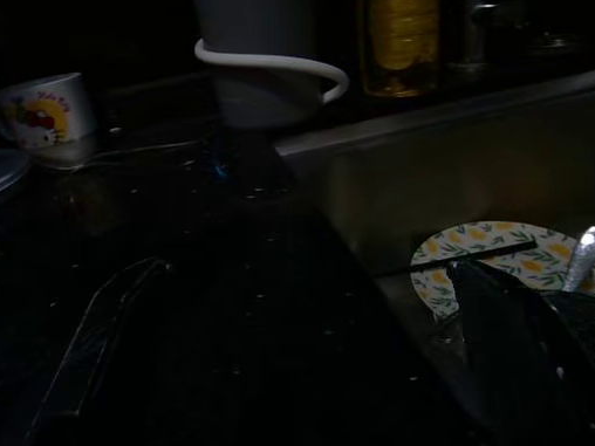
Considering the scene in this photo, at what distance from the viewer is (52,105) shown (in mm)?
439

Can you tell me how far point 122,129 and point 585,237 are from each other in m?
0.499

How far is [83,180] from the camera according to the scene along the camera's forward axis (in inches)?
16.10

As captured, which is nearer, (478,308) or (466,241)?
(478,308)

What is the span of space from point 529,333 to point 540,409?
0.038 feet

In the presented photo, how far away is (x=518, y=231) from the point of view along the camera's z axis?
1.753 ft

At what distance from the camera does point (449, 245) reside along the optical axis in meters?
0.527

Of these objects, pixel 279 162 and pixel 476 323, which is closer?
pixel 476 323

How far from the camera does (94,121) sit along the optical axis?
1.579 ft

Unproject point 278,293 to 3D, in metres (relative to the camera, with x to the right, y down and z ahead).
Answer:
(-0.009, 0.031, 0.215)

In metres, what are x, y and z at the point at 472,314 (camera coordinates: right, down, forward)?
(0.036, 0.019, 0.100)

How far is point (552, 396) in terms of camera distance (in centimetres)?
7.0

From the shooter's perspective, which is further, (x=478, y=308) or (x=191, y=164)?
(x=191, y=164)

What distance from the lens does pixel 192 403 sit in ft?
0.532

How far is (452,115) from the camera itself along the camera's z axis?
1.645 feet

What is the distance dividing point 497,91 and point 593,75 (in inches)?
4.14

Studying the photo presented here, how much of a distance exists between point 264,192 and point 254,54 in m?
0.166

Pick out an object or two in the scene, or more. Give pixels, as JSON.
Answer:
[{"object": "plate", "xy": [510, 263]}]
